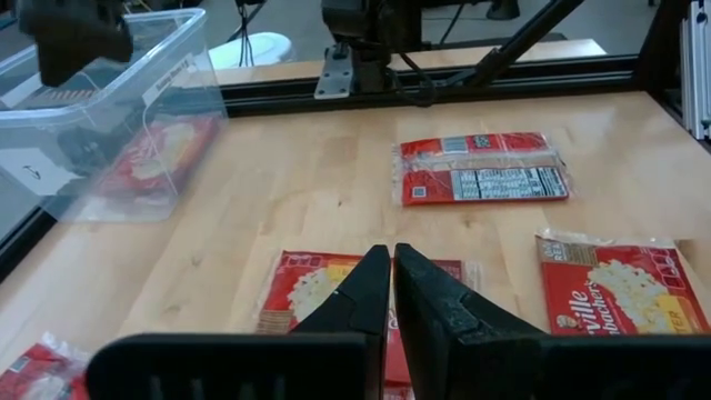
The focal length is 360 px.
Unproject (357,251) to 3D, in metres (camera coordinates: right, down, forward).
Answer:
(-0.001, 0.044, 0.332)

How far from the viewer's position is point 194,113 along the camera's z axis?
1.410 feet

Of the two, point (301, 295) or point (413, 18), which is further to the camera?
point (413, 18)

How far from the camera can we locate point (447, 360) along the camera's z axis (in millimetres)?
61

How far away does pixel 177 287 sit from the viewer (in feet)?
1.073

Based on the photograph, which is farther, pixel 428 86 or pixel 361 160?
pixel 428 86

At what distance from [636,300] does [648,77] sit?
1.141ft

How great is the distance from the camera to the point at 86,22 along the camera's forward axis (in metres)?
0.215

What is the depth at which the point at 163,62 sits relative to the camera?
0.352m

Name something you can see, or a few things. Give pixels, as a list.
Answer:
- clear tub (101,111)

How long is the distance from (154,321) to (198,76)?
29.0cm

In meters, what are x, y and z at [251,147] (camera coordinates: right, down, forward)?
(-0.141, -0.074, 0.475)

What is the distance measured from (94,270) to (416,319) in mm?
389

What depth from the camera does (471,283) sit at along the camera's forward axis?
0.294 meters

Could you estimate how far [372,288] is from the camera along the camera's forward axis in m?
0.076

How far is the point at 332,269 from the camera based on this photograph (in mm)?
307

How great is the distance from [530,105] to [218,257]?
0.422 m

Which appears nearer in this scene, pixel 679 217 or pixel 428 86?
pixel 679 217
